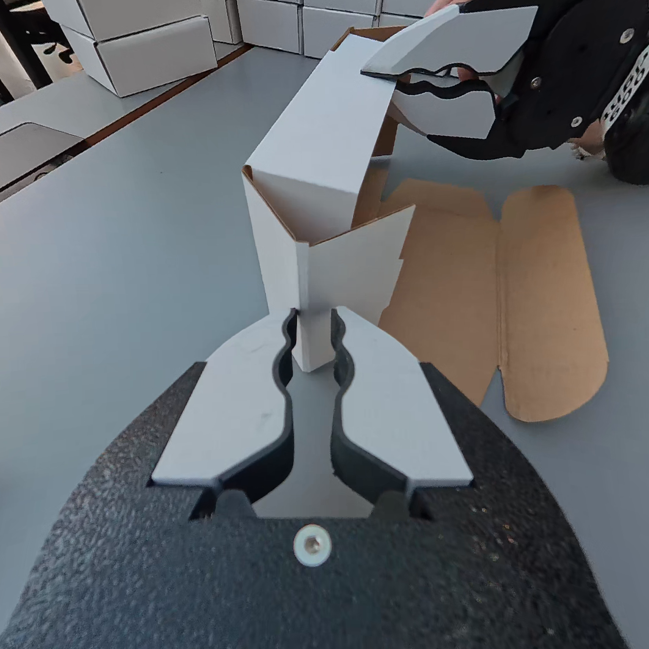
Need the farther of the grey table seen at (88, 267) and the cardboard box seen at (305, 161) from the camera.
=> the grey table
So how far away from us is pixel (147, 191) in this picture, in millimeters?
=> 296 millimeters
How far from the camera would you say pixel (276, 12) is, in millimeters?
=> 466 millimeters
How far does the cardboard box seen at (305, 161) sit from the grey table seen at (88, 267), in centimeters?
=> 20.8 centimeters
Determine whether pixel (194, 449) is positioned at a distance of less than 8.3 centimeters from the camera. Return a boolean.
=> true
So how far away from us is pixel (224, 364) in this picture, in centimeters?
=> 9.1 centimeters
